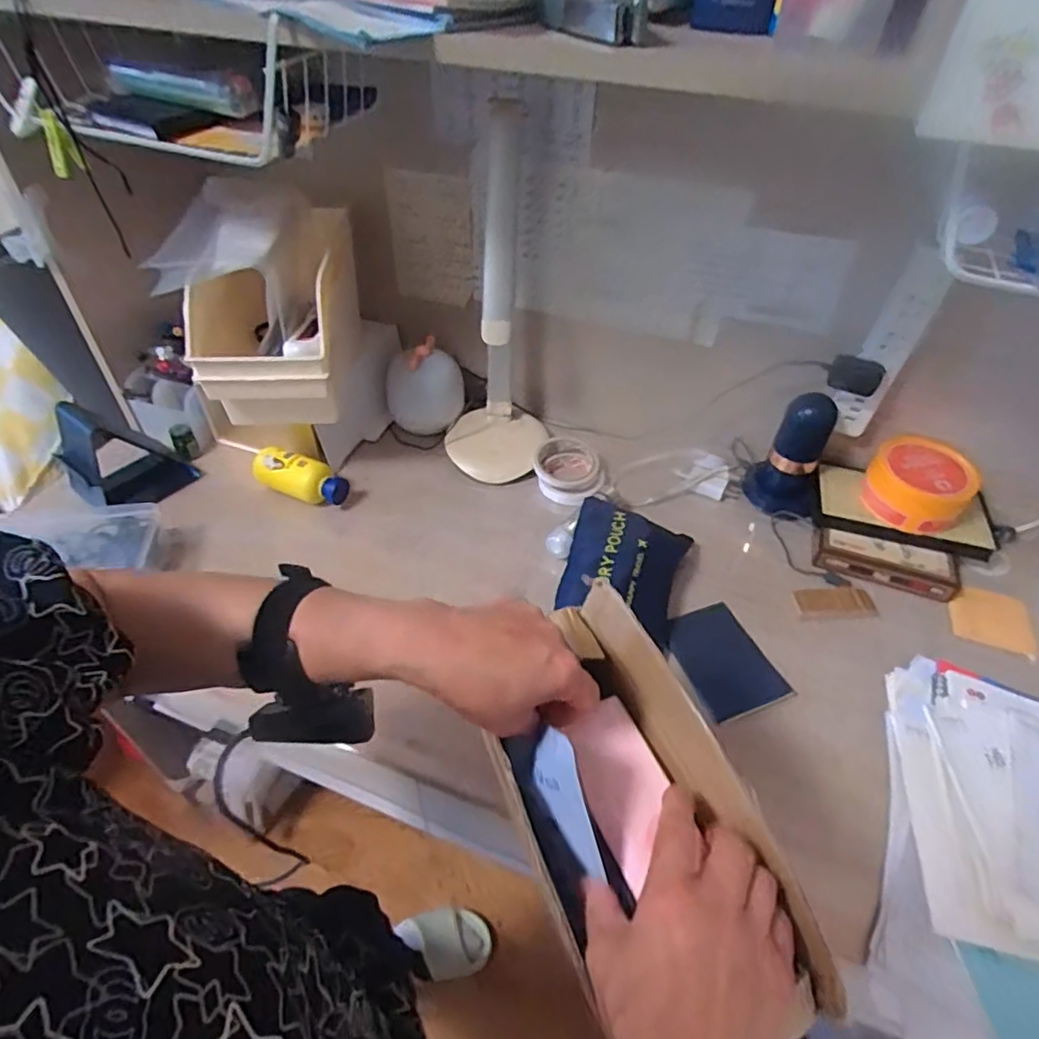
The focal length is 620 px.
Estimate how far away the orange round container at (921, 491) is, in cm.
76.7
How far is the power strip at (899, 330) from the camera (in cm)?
70.4
